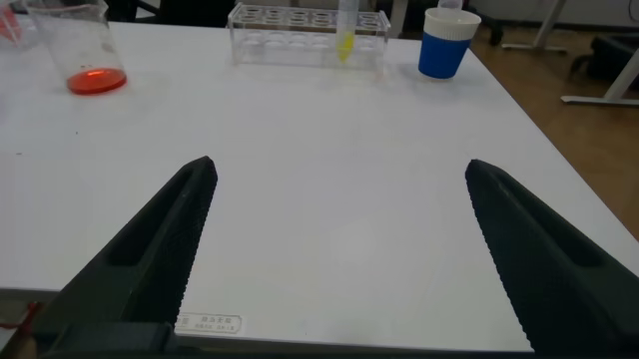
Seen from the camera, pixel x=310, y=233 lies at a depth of 0.28 m.
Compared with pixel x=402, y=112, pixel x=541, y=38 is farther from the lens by 2.17 m.
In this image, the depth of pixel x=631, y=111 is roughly 1.98 m.
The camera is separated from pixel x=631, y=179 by 1.50 m.
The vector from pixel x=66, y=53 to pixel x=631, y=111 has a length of 2.76 m.
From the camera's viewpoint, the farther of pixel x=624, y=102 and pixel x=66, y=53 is pixel x=624, y=102.
